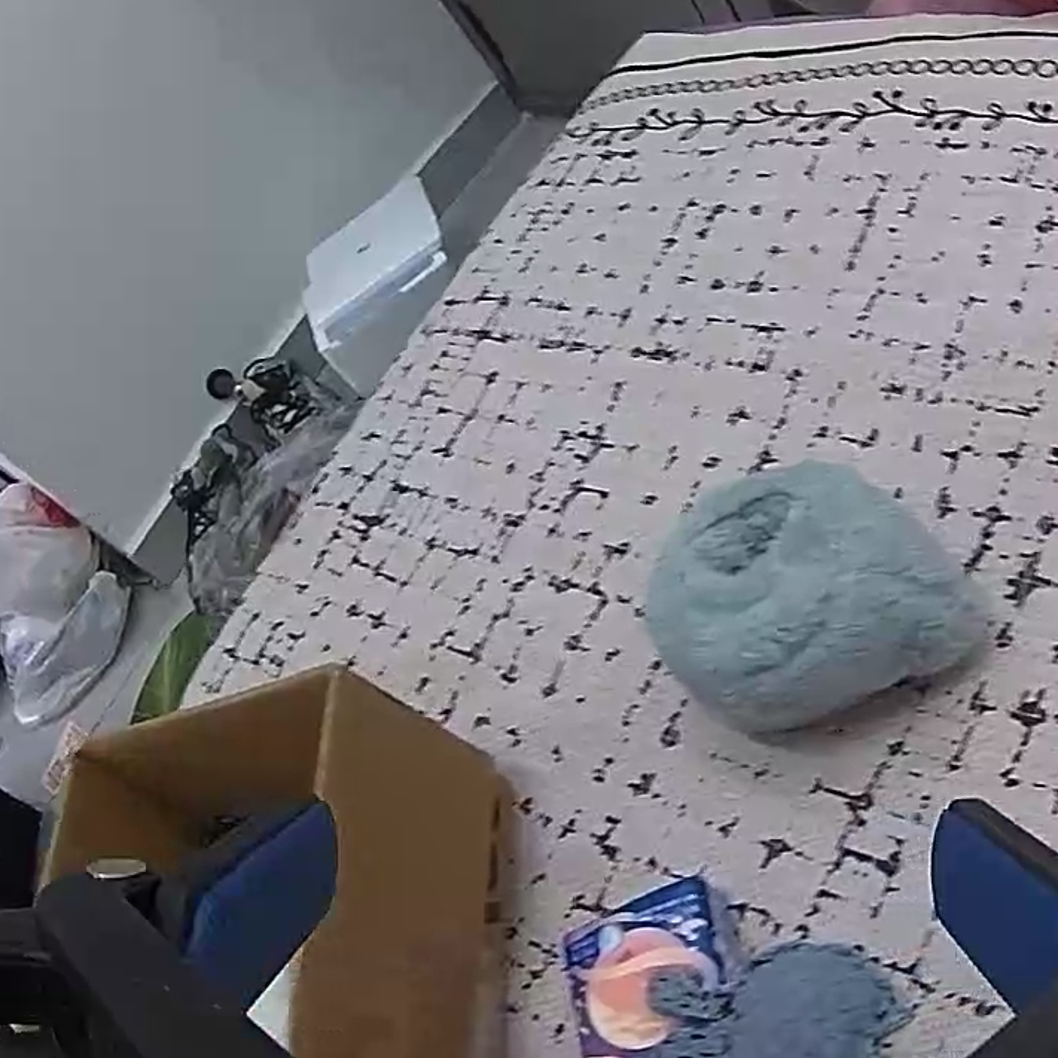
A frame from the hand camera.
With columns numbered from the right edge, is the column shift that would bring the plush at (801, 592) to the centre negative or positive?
positive
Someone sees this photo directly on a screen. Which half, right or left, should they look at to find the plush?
right
